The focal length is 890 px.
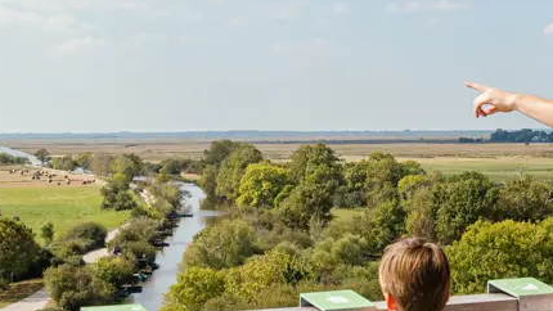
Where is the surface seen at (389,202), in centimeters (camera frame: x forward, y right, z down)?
(6864, 875, 365)

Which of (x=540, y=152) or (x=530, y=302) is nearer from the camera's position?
(x=530, y=302)

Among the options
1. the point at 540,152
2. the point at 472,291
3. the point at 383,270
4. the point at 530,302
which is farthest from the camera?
the point at 540,152

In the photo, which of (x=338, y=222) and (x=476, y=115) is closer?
(x=476, y=115)

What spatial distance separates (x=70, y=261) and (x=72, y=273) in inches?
336

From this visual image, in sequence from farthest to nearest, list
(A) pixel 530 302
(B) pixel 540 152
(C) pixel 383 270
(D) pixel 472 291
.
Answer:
1. (B) pixel 540 152
2. (D) pixel 472 291
3. (A) pixel 530 302
4. (C) pixel 383 270

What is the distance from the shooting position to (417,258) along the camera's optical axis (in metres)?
2.33

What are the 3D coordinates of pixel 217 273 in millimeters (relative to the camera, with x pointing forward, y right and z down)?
(49753, -3201, 6520)

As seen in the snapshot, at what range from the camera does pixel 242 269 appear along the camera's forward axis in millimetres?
49911

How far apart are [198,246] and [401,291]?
6377 cm

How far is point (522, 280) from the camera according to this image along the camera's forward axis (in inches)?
120

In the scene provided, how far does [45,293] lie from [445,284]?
247 feet

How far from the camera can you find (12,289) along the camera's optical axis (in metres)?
78.2

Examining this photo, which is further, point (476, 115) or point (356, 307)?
point (476, 115)

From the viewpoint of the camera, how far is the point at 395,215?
6719 centimetres

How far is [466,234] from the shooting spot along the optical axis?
42272mm

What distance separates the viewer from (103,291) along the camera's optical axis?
2687 inches

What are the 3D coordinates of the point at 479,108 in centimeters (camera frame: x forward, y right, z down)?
(320, 74, -17)

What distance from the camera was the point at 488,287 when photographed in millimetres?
3278

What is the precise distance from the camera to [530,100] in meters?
2.94

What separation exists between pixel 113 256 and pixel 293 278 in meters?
27.1

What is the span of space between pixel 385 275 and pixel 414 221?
58940mm

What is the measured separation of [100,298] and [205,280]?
22094 millimetres
